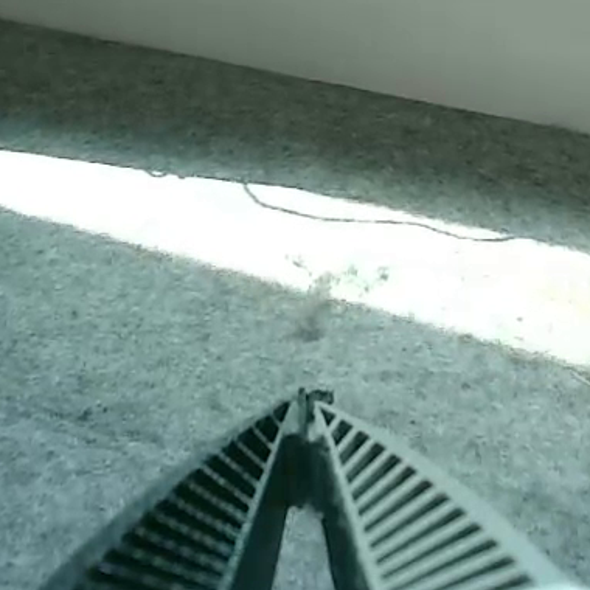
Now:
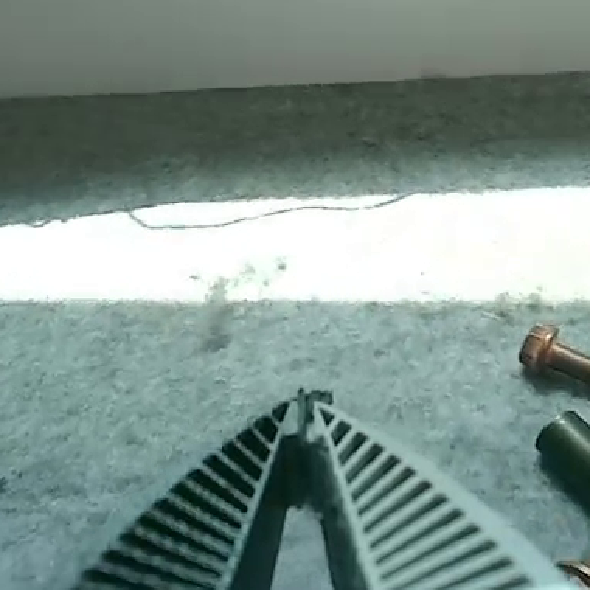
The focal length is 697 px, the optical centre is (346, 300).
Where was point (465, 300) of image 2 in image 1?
[558, 357]
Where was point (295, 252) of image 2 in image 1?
[399, 265]
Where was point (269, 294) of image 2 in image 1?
[368, 300]
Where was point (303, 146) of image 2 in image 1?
[423, 164]
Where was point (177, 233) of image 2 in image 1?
[288, 217]
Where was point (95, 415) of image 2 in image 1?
[184, 372]
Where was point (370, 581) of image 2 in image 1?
on the gripper
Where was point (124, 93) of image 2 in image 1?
[260, 68]
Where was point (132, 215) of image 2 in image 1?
[247, 188]
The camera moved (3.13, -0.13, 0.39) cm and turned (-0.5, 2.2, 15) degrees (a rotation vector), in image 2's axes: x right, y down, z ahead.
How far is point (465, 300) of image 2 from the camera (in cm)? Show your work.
Same point in image 1: (558, 357)
Lens distortion: small
Without the rotation = (558, 357) rotated by (0.5, -2.2, -15) degrees = (536, 298)
Parallax in x = 536 - 465 = 71 px
Pixels from centre = 536 - 346 = 190 px
Depth = (focal length × move right - pixels from centre × move ahead) / parallax = (697 × 3.13 - 190 × 0.39) / 71 = (2181.61 - 74.1) / 71 = 2107.51 / 71 = 29.7 cm
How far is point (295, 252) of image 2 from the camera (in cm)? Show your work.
Same point in image 1: (399, 265)
Lens distortion: small
Without the rotation = (399, 265) rotated by (0.5, -2.2, -15) degrees = (361, 250)
Parallax in x = 361 - 295 = 66 px
Pixels from centre = 361 - 346 = 15 px
Depth = (focal length × move right - pixels from centre × move ahead) / parallax = (697 × 3.13 - 15 × 0.39) / 66 = (2181.61 - 5.85) / 66 = 2175.76 / 66 = 33.0 cm
